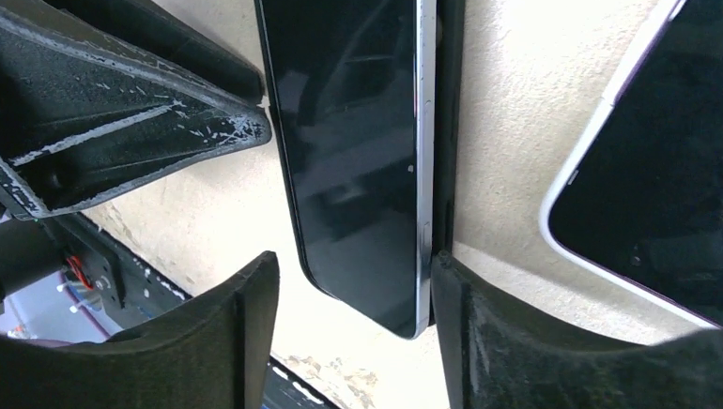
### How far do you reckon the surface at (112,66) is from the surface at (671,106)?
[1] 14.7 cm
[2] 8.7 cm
[1] 14.7 cm

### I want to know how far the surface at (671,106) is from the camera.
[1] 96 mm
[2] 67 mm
[1] 96 mm

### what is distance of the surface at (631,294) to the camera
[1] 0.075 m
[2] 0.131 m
[2] 0.131 m

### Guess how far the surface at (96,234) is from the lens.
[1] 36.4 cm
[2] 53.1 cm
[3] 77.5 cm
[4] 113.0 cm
[1] 36.4 cm

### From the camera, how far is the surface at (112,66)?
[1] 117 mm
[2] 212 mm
[1] 117 mm

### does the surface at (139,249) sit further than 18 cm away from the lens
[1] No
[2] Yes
[2] Yes

